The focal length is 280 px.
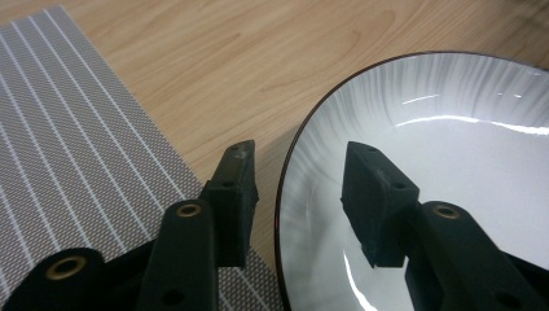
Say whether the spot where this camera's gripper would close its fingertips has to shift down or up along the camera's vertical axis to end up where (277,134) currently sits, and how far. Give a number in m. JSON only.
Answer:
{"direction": "up", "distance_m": 0.021}

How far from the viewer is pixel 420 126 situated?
16.1 cm

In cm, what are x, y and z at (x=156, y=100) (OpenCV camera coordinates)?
(-8.0, -3.8, 18.9)

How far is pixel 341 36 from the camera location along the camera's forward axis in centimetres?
22.1

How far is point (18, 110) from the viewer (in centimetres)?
18.5

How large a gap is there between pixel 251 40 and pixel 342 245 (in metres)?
0.168

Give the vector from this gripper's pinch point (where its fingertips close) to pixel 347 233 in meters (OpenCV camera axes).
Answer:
(0.023, 0.027, 0.011)

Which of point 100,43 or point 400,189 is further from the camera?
point 100,43

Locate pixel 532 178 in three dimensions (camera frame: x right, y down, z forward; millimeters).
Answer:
(139, 12, 150)

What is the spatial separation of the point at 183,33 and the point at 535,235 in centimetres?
25.9

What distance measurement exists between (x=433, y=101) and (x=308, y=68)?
87 mm

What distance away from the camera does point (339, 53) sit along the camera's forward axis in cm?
21.2

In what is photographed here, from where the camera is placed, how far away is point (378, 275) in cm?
11.4

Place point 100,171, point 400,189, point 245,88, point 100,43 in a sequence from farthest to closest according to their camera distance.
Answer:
point 100,43 > point 245,88 > point 100,171 > point 400,189

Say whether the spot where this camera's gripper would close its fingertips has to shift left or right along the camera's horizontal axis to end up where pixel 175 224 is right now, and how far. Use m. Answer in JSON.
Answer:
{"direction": "left", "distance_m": 0.033}

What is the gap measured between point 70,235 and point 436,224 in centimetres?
16.7

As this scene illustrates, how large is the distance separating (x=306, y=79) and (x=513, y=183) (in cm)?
13.5

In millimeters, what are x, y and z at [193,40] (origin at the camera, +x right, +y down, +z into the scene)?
(-63, -90, 218)

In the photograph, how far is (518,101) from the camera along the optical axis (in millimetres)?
144

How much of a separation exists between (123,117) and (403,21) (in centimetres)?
22.7

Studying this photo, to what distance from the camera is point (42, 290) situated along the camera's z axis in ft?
0.165

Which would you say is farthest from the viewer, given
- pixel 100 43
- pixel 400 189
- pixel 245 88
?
pixel 100 43

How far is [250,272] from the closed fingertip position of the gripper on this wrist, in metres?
0.059

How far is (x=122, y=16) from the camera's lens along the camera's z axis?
233 millimetres

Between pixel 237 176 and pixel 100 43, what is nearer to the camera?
pixel 237 176

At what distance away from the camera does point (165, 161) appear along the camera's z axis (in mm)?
166

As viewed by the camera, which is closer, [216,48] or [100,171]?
[100,171]
